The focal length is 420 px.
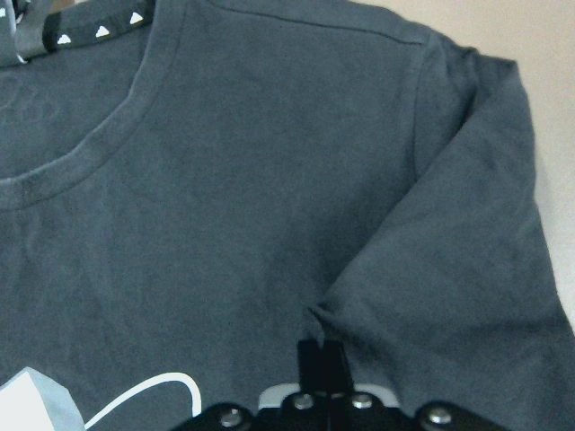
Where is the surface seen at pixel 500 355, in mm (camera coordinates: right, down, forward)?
(88, 58, 171)

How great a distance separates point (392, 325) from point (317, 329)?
0.100ft

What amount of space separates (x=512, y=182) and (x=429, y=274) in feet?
0.18

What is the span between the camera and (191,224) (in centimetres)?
18.9

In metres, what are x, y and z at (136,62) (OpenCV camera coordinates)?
(-0.074, -0.074, 0.201)

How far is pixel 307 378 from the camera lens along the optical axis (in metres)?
0.12

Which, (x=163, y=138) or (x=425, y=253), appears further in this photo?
(x=163, y=138)

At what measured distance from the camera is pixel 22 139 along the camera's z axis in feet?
0.65

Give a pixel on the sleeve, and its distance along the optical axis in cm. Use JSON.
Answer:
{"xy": [458, 270], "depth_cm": 17.5}

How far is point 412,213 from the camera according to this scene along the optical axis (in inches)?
6.94

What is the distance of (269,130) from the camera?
19.7 cm

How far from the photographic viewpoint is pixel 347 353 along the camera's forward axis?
0.527 ft

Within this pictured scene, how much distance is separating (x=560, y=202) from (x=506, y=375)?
90 millimetres

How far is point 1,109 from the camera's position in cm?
19.9

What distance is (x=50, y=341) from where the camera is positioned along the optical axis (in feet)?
0.59

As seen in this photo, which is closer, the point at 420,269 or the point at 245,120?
the point at 420,269

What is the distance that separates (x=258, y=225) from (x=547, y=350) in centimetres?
13.3
